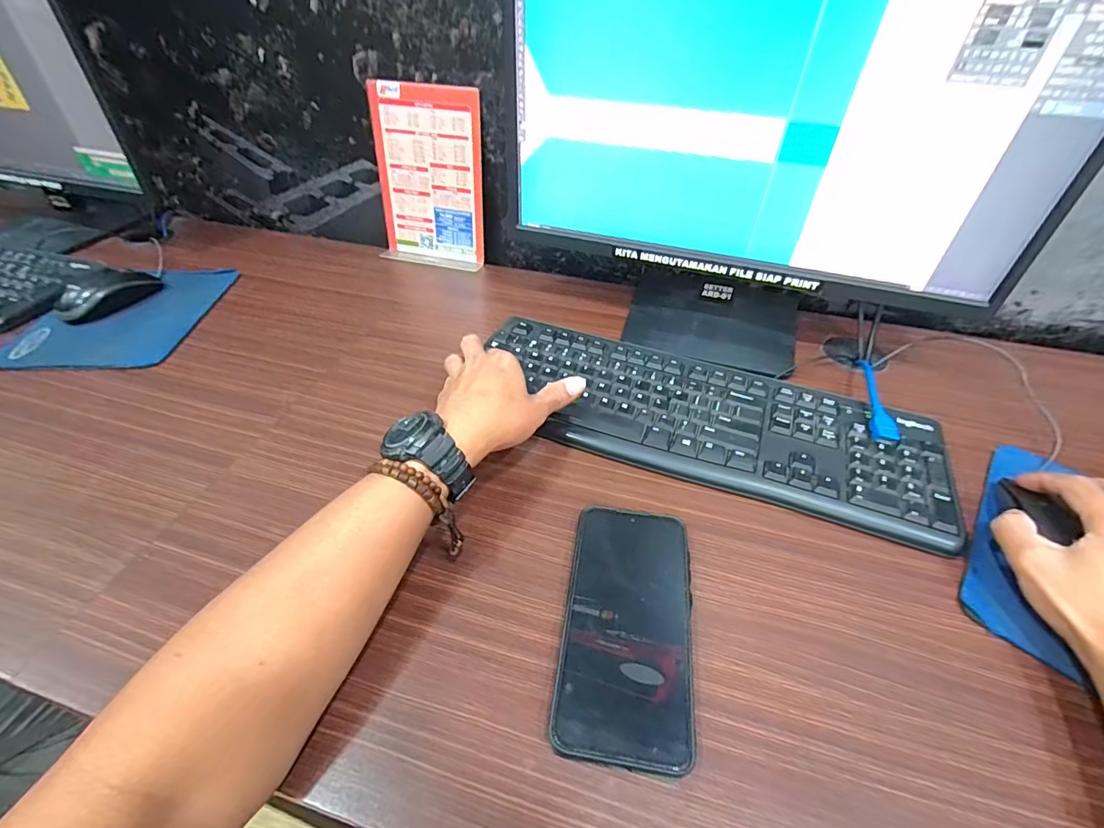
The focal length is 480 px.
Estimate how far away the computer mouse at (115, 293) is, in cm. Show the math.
Opposite edges: (59, 317), (158, 277)
True span ≈ 12.7 cm
Apparent span = √((158 - 59)² + (317 - 277)²) = 107 px
Depth = focal length × true span / apparent span = 480 × 12.7 / 107 = 57.0 cm
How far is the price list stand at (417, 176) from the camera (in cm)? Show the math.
Opposite edges: (425, 83), (429, 264)
True span ≈ 24.4 cm
Apparent span = √((429 - 425)² + (264 - 83)²) = 181 px
Depth = focal length × true span / apparent span = 480 × 24.4 / 181 = 64.7 cm
